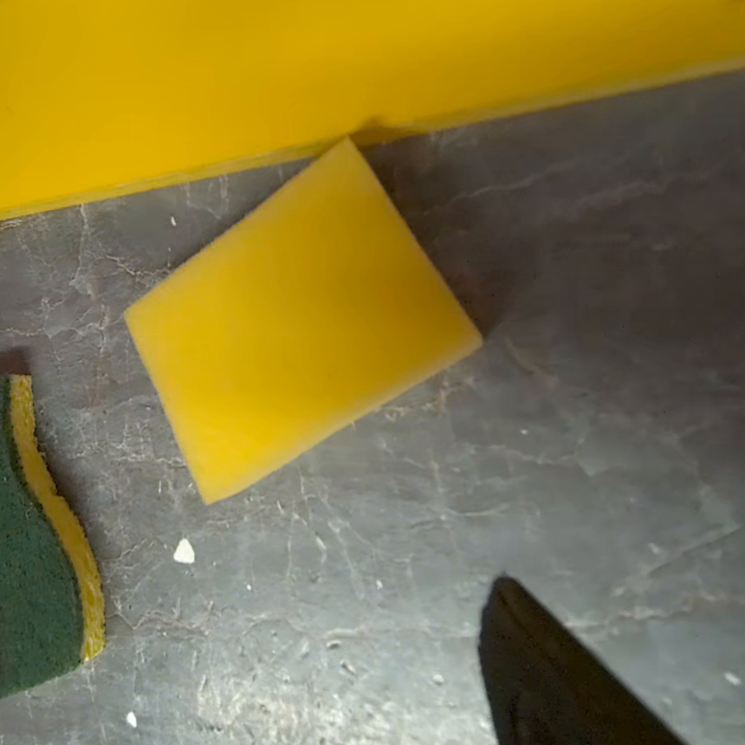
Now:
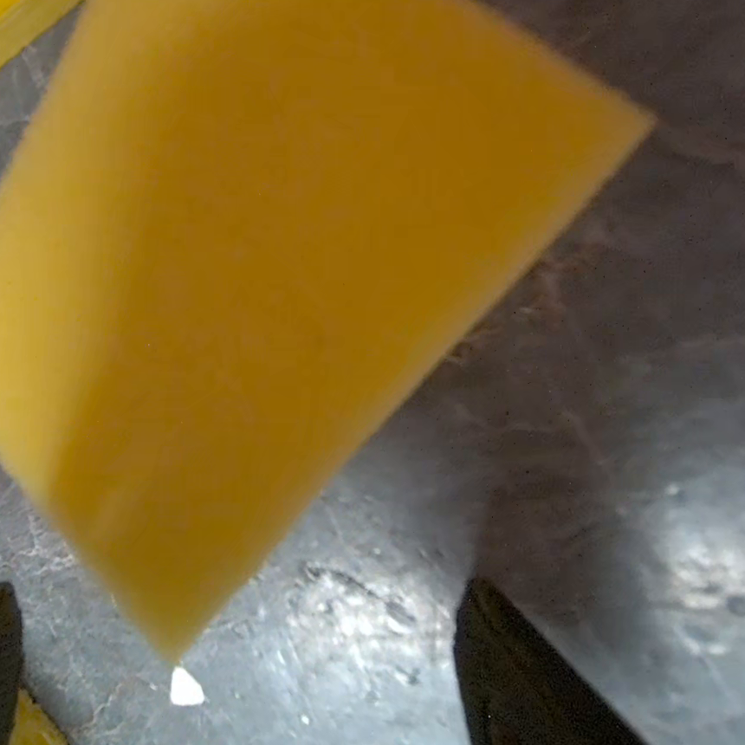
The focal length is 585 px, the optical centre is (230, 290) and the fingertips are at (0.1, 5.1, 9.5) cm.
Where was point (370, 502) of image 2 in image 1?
[324, 476]
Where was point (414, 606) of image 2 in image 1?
[329, 538]
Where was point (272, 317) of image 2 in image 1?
[313, 358]
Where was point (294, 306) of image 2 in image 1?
[324, 357]
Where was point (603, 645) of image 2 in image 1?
[416, 584]
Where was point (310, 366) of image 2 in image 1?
[322, 385]
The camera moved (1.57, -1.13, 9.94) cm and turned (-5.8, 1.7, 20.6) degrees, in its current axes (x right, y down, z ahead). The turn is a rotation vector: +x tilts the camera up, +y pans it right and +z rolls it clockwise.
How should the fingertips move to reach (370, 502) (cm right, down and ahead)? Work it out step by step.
In image 1: (324, 476)
Lens distortion: small
With the camera's turn undone = (324, 476) rotated by (5.8, -1.7, -20.6) degrees = (352, 373)
Disparity in y = 373 - 502 = -129 px
Pixels from centre = 373 - 290 = 83 px
Depth = (focal length * move down - pixels from centre * move ahead) / disparity = (585 * (-1.13) - 83 * 9.94) / (-129) = (-661.05 - 825.02) / (-129) = -1486.07 / (-129) = 11.5 cm
Right of the camera: about 2.8 cm
Down from the camera: about 3.9 cm
Offset = (right, down, depth) - fingertips = (2.8, 3.9, 11.5) - (0.1, 5.1, 9.5) = (2.7, -1.2, 2.0) cm
Would closing now pinch that exact spot? no
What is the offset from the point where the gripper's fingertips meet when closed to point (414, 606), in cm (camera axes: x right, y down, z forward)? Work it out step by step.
In image 1: (329, 538)
Lens distortion: small
With the camera's turn undone = (329, 538) rotated by (5.8, -1.7, -20.6) degrees = (376, 426)
Disparity in y = 426 - 606 = -180 px
Pixels from centre = 426 - 290 = 136 px
Depth = (focal length * move down - pixels from centre * move ahead) / disparity = (585 * (-1.13) - 136 * 9.94) / (-180) = (-661.05 - 1351.84) / (-180) = -2012.89 / (-180) = 11.2 cm
Right of the camera: about 3.5 cm
Down from the camera: about 5.7 cm
Offset = (right, down, depth) - fingertips = (3.5, 5.7, 11.2) - (0.1, 5.1, 9.5) = (3.4, 0.6, 1.7) cm
Would closing now pinch that exact spot? maybe
